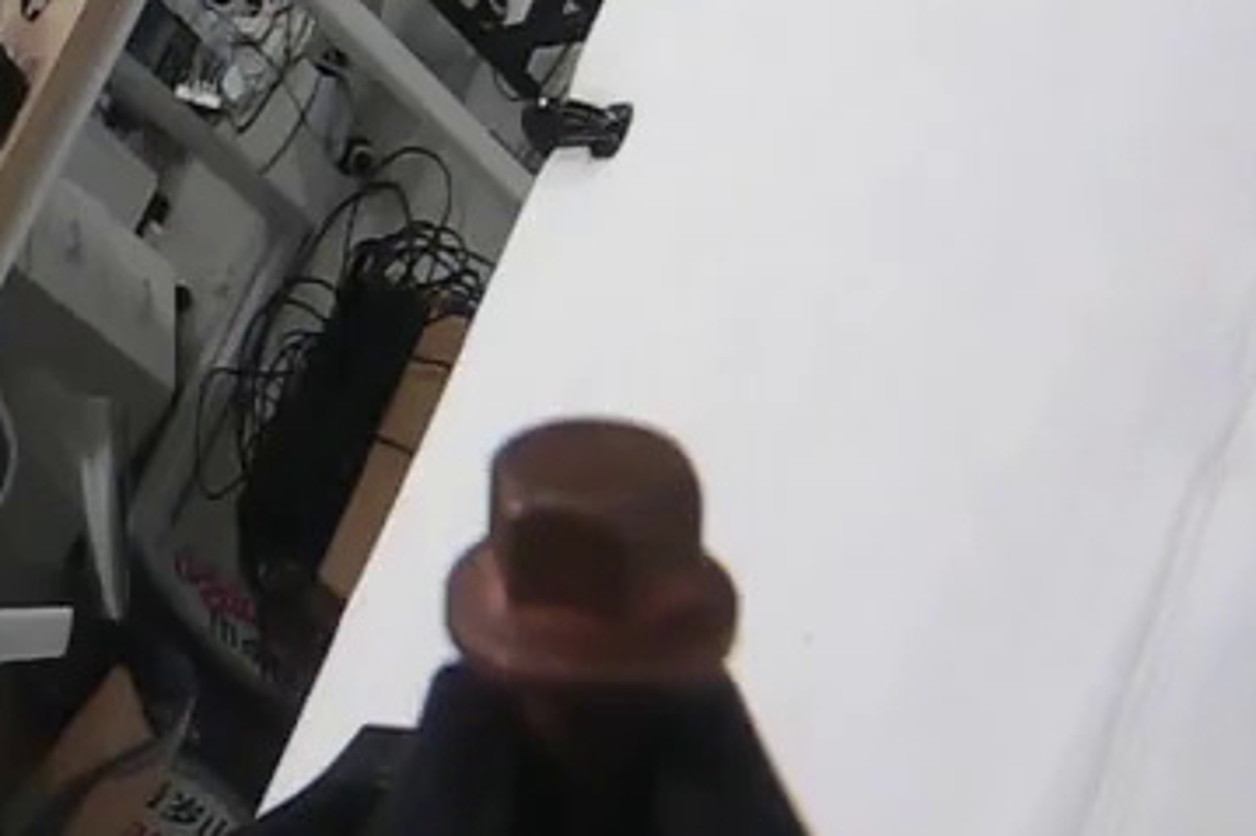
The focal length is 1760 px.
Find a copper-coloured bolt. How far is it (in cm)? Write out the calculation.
Location: (596, 589)
Endpoints: (591, 682), (597, 419)
Size in pixels = sqrt((597 - 591)**2 + (682 - 419)**2) = 263 px
Physical size ~ 1.7 cm
Distance = focal length * physical size / size in pixels = 1760 * 1.7 / 263 = 11.4 cm
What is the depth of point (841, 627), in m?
0.517
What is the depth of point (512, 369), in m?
0.715
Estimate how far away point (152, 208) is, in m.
2.525
